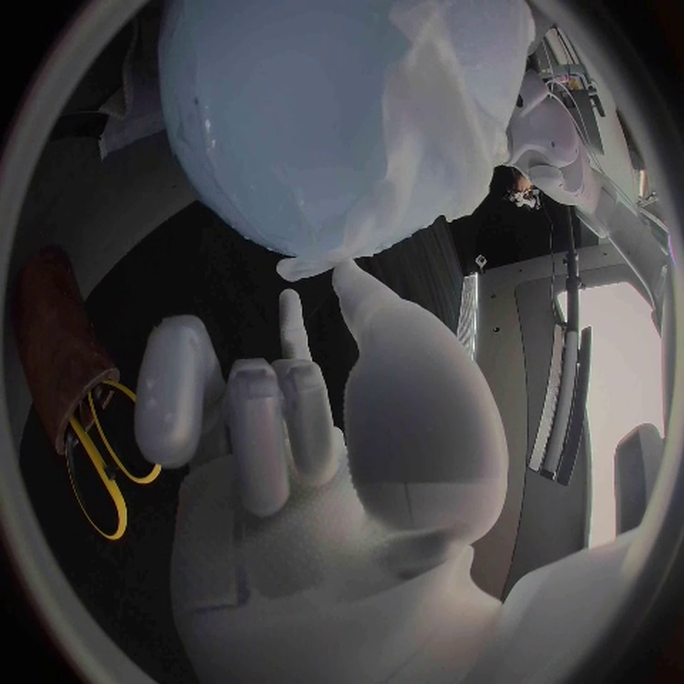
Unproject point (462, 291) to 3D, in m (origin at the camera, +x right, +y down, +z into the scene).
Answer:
(1.573, -0.506, 2.067)

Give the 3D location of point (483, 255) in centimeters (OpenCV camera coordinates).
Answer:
(187.4, -87.9, 192.7)

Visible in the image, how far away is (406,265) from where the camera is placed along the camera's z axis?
1179 millimetres

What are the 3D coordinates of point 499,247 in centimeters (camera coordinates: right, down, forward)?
(199.2, -92.8, 173.7)

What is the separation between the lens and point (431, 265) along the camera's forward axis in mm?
1449

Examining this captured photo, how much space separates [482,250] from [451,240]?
46.4 cm

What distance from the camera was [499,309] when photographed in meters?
1.58

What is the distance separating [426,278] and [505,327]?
97.3 cm

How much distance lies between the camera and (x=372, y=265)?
3.118 ft

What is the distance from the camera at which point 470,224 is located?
1829mm

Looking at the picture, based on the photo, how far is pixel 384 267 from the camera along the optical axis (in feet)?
3.33

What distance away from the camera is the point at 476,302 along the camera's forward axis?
6.049 feet

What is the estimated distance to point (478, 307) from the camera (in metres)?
1.80

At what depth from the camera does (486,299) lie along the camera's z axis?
1763 mm
